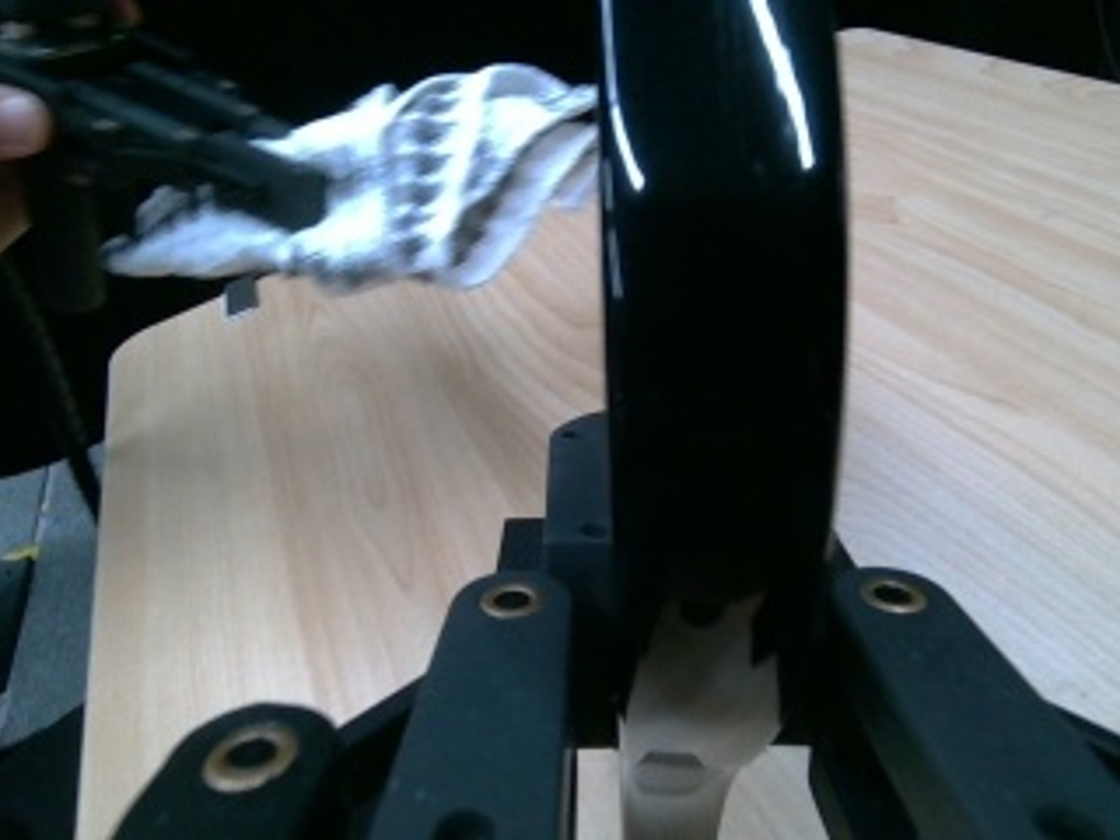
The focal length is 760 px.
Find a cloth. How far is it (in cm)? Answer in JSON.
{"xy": [449, 155], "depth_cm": 24.4}
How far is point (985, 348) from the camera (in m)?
0.31
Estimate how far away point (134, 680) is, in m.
0.29
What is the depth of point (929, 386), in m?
0.30
